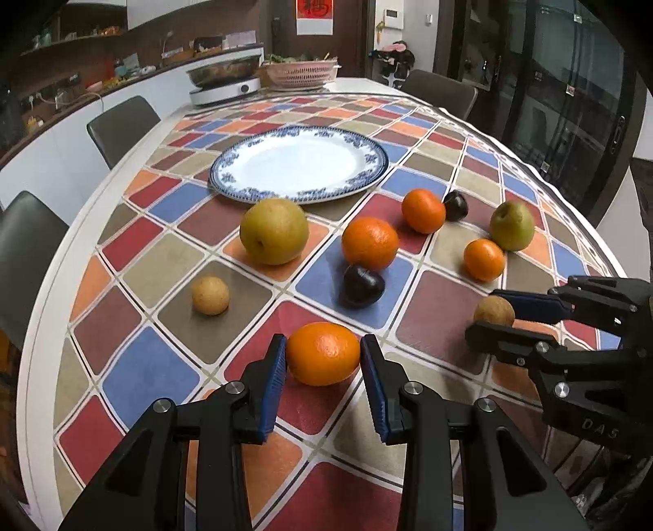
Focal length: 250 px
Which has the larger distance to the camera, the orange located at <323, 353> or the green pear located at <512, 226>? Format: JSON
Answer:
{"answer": "green pear"}
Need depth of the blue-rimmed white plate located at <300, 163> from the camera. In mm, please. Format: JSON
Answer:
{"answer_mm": 284}
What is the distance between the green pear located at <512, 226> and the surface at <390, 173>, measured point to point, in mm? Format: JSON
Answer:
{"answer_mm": 158}
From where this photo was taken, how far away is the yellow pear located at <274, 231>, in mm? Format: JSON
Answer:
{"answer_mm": 156}
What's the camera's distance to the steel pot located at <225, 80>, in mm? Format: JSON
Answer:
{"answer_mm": 558}
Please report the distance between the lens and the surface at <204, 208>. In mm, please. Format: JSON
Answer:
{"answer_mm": 238}
